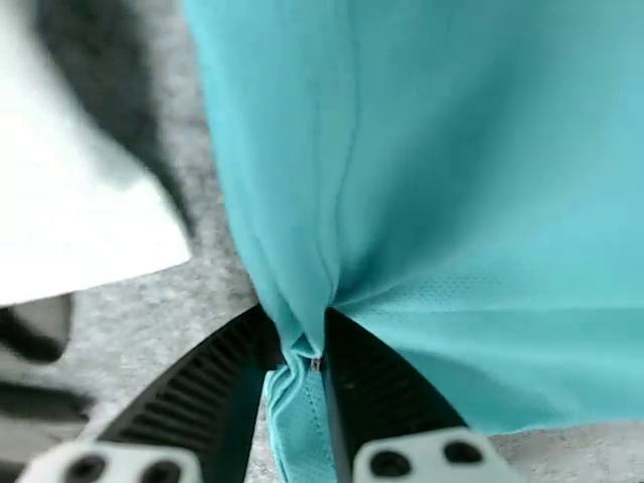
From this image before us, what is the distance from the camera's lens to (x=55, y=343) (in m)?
0.115

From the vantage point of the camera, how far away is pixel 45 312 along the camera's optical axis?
106mm

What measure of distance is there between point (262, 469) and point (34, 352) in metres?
0.108

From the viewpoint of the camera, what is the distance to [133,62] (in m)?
0.069

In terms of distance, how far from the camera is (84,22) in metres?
0.066

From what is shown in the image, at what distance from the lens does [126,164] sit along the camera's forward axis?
80 mm

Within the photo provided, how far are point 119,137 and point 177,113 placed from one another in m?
0.011

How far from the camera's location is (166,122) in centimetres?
7.8

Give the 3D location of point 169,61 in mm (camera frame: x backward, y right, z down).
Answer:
(-71, -22, -27)

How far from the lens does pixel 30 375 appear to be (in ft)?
0.407

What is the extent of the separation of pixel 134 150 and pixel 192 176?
0.037 ft

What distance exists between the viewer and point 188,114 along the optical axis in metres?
0.078

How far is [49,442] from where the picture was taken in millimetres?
133

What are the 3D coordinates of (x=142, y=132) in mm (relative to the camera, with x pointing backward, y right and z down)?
(-79, -29, -18)

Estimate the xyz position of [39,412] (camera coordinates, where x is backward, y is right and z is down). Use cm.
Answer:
(-12.8, -7.5, 4.9)
